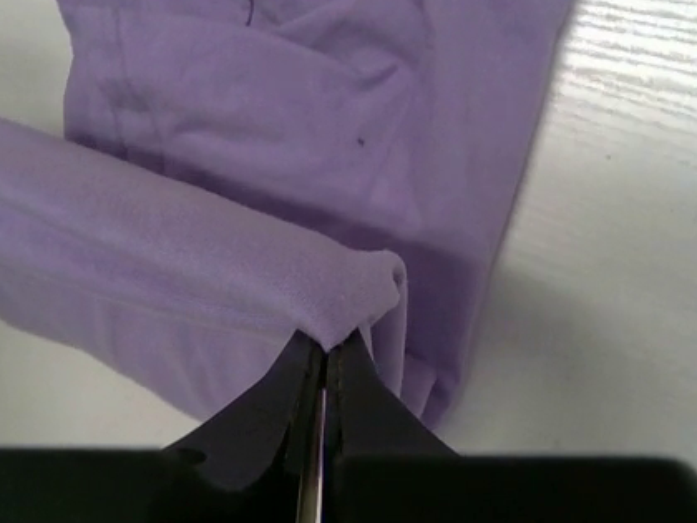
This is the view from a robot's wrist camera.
As for pixel (644, 387) and pixel (107, 175), the farther away is pixel (644, 387).
The distance between the lens and pixel (458, 78) is 0.257 metres.
The range from the camera to pixel (297, 29) is 0.287 metres.
The range from the camera to pixel (93, 72) is 0.334 metres.
From the viewpoint of this photo, pixel (598, 332) is 0.257 metres away.
